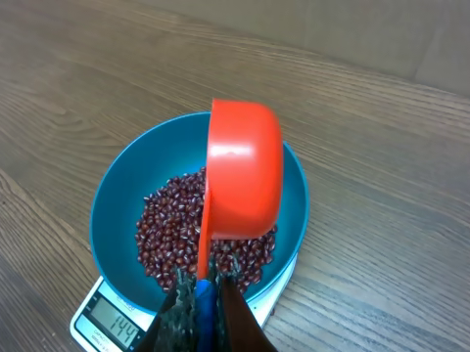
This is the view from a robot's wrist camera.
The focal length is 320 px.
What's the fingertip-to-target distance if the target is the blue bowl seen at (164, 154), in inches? About 8.6 inches.
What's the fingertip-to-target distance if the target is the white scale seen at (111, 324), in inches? About 9.4 inches.
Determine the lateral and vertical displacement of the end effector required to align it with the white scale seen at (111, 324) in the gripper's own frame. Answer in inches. Left: 3.8 inches; down: 6.9 inches.
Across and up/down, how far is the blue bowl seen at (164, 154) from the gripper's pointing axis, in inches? Left: 1.9 inches; down: 1.4 inches.
